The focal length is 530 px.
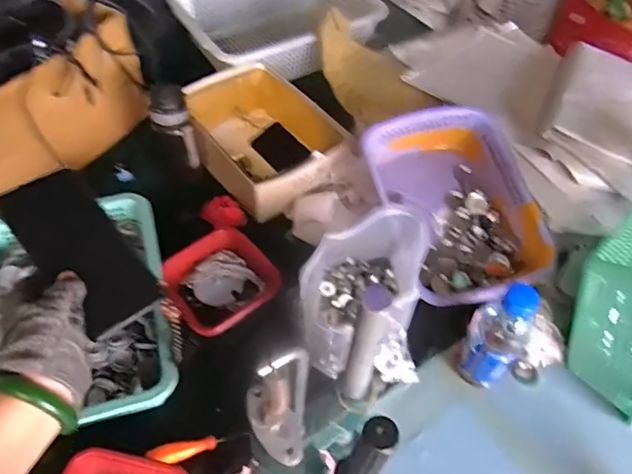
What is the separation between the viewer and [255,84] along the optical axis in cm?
107.6

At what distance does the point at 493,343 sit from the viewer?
2.227 feet

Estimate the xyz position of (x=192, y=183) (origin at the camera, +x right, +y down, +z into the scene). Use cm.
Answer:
(-23.5, -10.2, 101.1)

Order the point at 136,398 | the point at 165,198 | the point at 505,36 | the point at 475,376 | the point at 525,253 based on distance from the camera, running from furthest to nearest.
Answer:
1. the point at 505,36
2. the point at 165,198
3. the point at 525,253
4. the point at 475,376
5. the point at 136,398

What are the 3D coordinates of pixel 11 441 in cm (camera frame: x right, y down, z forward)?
(-20.4, 13.8, 35.6)

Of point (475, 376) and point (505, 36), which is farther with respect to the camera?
point (505, 36)

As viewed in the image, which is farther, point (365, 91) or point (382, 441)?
point (365, 91)

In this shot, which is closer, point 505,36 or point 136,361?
point 136,361

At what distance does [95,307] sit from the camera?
21.52 inches

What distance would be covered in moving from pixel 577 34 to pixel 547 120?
124.9 centimetres

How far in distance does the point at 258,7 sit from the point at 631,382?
1.181m

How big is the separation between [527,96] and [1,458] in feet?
3.264

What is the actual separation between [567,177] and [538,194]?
0.198ft

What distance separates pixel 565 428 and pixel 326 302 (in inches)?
15.15

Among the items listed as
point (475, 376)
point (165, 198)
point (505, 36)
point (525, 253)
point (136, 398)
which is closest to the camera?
point (136, 398)

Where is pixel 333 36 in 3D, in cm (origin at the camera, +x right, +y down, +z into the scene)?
(3.6, -41.7, 110.6)

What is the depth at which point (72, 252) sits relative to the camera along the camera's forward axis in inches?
20.51

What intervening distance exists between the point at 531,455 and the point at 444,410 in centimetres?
13.3

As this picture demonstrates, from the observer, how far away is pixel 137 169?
40.09 inches

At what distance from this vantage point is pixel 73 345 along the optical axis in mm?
392

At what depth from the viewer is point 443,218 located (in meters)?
0.918

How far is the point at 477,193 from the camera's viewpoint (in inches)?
37.10

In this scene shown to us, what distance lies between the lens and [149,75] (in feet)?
3.499
